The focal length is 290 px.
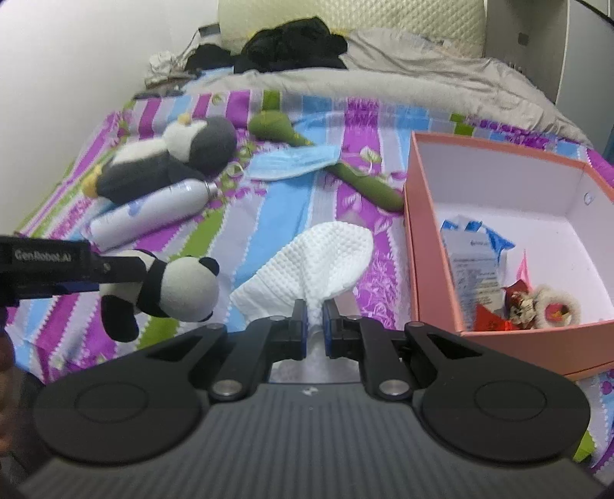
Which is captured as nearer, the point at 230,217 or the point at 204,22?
the point at 230,217

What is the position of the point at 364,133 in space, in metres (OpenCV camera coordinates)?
(0.119, -0.236, 0.601)

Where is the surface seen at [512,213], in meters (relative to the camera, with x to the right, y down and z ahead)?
(0.340, -0.043, 0.394)

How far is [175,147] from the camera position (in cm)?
47.7

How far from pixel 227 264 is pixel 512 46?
2.33 meters

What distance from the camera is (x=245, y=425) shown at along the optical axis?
4.8 centimetres

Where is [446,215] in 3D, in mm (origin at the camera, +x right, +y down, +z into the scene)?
(209, -37, 407)

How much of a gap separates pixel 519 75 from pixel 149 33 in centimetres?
222.1

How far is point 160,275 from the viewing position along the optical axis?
19.6 centimetres

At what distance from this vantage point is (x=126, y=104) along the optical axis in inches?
30.29

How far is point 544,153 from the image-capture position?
0.32m

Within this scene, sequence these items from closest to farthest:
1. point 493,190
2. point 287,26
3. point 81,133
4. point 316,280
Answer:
point 316,280, point 493,190, point 287,26, point 81,133

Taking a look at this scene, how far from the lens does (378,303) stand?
284 mm

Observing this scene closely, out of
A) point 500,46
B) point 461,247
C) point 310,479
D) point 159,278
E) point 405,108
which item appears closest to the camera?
point 310,479

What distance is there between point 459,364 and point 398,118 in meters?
0.65

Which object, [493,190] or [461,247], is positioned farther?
[493,190]

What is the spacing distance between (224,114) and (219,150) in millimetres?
254

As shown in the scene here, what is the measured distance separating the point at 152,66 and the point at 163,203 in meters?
1.73

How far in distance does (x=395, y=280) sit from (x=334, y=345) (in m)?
0.23

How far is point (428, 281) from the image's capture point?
0.760 feet

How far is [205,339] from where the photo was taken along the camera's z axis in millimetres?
85

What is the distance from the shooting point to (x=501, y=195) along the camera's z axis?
15.41 inches

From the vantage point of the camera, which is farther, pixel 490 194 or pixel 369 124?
pixel 369 124
